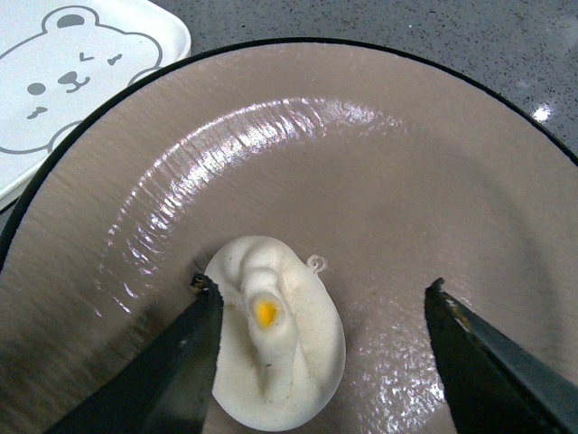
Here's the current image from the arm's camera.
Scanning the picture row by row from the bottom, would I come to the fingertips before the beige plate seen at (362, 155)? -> yes
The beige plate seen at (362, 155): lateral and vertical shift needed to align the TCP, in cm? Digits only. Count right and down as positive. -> [+2.5, -1.3]
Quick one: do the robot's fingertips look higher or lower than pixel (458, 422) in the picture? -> higher
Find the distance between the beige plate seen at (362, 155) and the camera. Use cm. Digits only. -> 16.4
